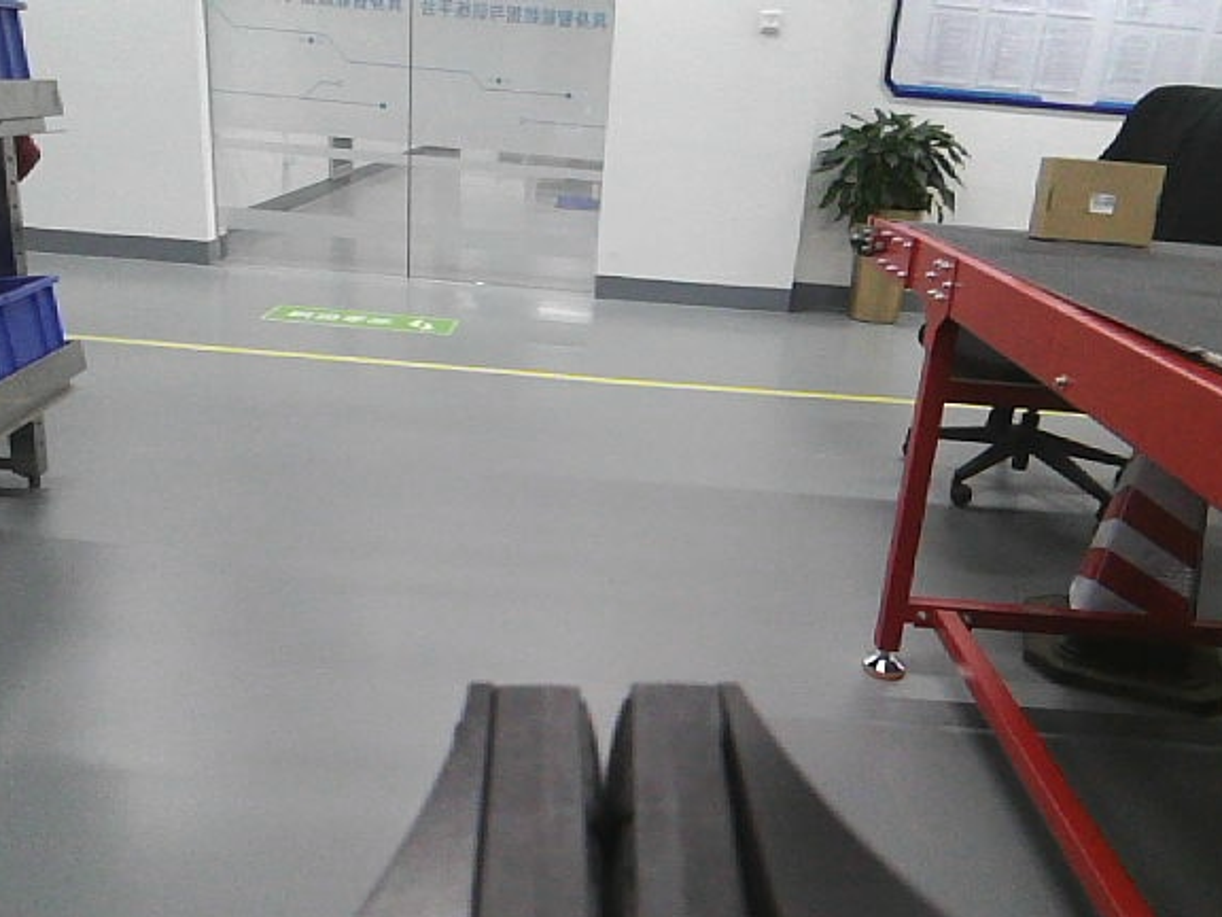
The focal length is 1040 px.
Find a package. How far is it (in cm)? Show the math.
Position in the image: (1087, 200)
Opposite edges: (1036, 197), (1156, 205)
Size in pixels = sqrt((1156 - 1036)^2 + (205 - 197)^2) = 120 px
True size ≈ 24.1 cm
Distance = focal length * true size / size in pixels = 1040 * 24.1 / 120 = 208.9 cm
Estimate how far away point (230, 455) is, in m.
2.762
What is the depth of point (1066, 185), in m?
2.033
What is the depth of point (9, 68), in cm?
202.2
